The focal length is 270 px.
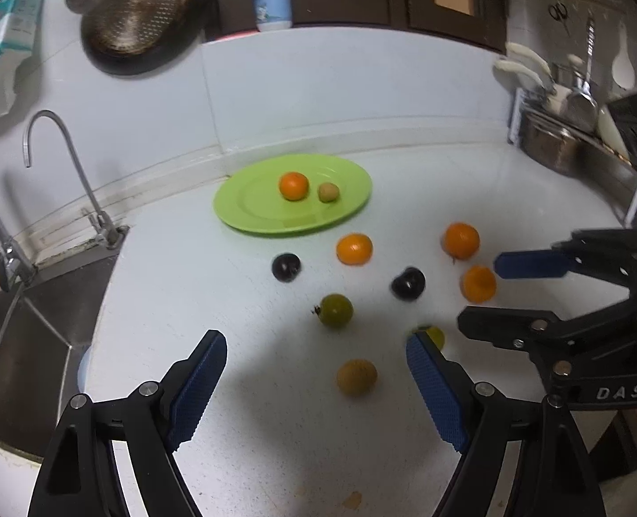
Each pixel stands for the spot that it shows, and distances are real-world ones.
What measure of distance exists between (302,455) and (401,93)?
22.72 inches

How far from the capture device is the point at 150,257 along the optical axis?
31.0 centimetres

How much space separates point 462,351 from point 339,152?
0.41 meters

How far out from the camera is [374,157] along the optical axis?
47.5cm

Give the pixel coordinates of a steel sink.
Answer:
(30, 315)

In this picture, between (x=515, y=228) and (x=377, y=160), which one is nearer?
(x=515, y=228)

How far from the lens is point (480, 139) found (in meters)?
0.55

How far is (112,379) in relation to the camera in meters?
0.18

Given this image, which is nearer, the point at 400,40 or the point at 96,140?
the point at 96,140

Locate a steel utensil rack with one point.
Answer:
(560, 137)

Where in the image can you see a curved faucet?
[79,172]

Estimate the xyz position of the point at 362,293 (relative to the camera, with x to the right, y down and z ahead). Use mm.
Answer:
(40, 32, 247)

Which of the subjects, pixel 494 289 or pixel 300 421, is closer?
pixel 300 421

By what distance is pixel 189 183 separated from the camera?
0.44 metres

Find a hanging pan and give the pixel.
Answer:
[138,8]

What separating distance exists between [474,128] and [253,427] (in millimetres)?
706

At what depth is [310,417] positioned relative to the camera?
167 millimetres

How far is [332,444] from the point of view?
15.1 centimetres

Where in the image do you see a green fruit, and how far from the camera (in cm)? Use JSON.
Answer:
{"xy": [336, 310], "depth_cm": 20.9}

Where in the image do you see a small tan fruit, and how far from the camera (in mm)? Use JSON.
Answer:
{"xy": [329, 191], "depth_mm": 343}

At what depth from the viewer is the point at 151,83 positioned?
313mm

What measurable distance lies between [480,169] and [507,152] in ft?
0.66

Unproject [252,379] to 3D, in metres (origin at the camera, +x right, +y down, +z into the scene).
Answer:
(-0.050, 0.093, 0.191)
